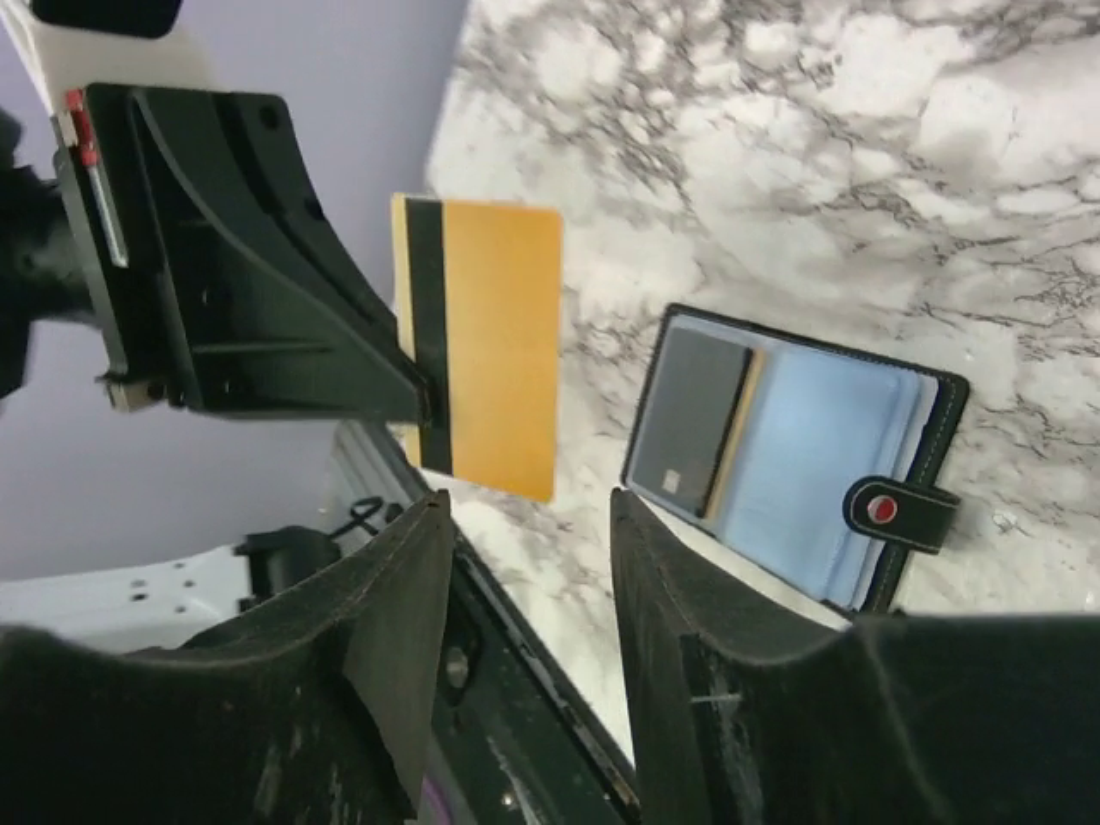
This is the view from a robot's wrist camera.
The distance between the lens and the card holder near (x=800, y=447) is 28.4 cm.
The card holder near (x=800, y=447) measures 10.0 cm across.
